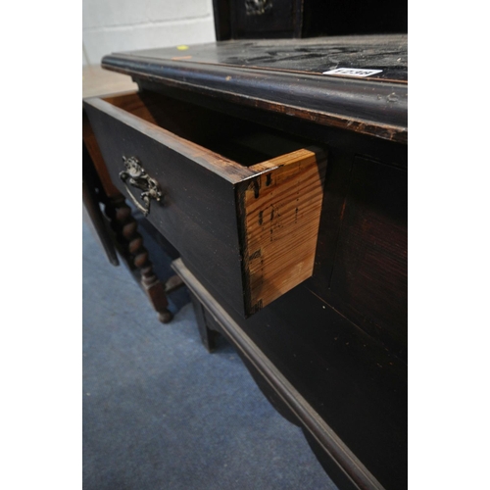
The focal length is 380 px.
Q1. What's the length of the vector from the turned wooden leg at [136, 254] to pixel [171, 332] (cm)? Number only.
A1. 24.4

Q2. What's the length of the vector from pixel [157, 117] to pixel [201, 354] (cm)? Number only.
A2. 61.4

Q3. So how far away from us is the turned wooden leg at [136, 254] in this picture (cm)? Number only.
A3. 103.9

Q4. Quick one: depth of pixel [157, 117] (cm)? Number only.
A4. 69.4

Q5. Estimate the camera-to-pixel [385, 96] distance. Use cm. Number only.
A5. 27.1

